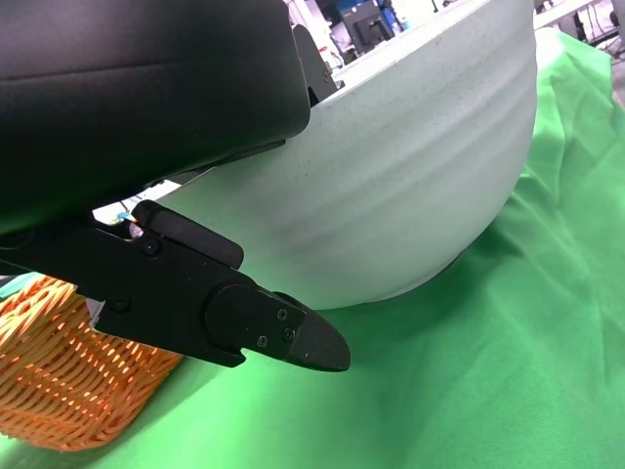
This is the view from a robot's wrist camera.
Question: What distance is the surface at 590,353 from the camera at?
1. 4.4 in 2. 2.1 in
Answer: 1

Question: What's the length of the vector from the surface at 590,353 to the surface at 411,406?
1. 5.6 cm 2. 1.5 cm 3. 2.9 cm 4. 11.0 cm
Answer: 1

